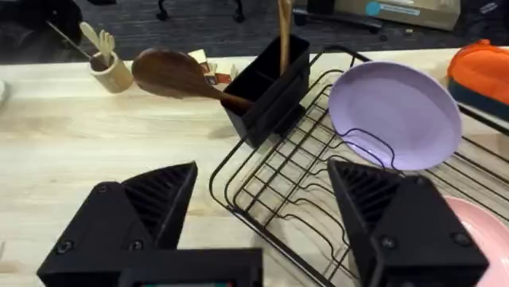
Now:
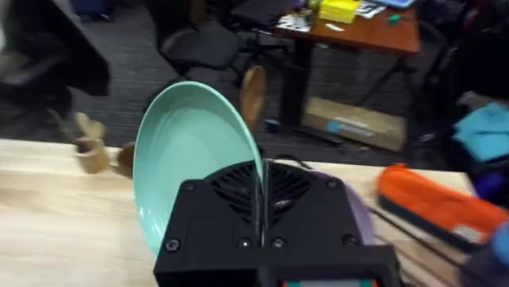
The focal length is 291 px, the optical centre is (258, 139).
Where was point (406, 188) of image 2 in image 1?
[494, 72]
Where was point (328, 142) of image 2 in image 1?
[366, 28]
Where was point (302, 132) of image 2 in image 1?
[336, 20]
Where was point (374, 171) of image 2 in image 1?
[443, 54]
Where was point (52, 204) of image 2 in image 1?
[87, 129]
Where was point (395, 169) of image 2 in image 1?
[479, 48]
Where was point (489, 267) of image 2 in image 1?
out of view
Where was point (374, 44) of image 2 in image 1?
out of view
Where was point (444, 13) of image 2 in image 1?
out of view
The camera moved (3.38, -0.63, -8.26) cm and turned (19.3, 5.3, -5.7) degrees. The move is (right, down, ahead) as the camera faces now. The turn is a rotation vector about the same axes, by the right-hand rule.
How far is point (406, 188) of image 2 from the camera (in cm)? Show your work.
Match in image 1: (494, 72)
Lens distortion: small
Corrected for the turn = (494, 72) rotated by (-19.3, -5.3, 5.7) degrees = (451, 193)
Parallax in x = 451 - 406 = 45 px
Pixels from centre = 451 - 258 = 193 px
Depth = (focal length * move right - pixels from centre * move ahead) / parallax = (291 * 3.38 - 193 * (-8.26)) / 45 = (983.58 - (-1594.18)) / 45 = 2577.76 / 45 = 57.3 cm
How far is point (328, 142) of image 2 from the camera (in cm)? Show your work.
Match in image 1: (366, 28)
Lens distortion: small
Corrected for the turn = (366, 28) rotated by (-19.3, -5.3, 5.7) degrees = (336, 141)
Parallax in x = 336 - 328 = 8 px, too small to triangulate
Estimated depth ~ 211.0 cm
